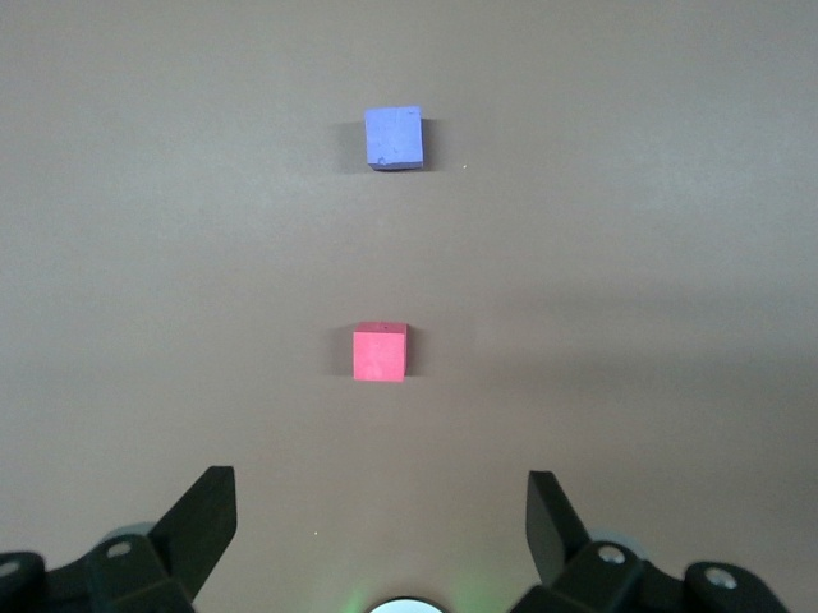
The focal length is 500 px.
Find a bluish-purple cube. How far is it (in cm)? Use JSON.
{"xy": [393, 128], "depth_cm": 54.0}
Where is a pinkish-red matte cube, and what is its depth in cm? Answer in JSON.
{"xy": [378, 341], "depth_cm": 57.9}
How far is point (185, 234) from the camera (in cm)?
62.4
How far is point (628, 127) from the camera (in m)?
0.59
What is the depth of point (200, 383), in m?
0.66
